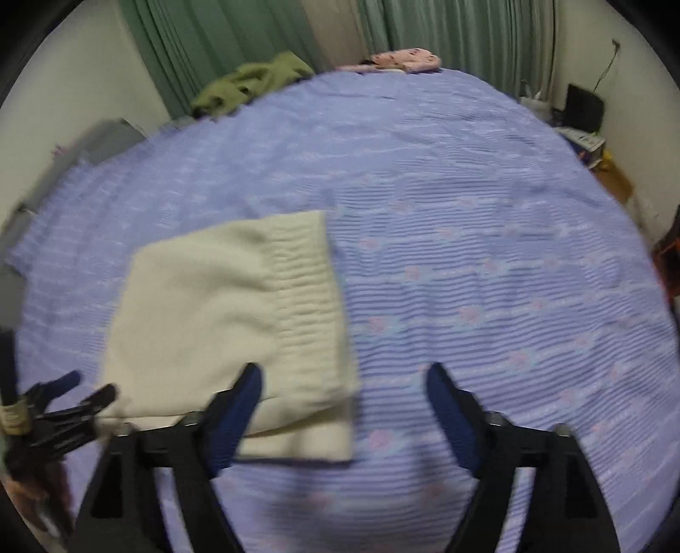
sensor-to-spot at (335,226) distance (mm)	299
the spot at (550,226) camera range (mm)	253
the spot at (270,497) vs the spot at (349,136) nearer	spot at (270,497)
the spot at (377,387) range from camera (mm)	198
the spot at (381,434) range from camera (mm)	177
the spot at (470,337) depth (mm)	205
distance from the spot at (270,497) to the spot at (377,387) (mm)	131
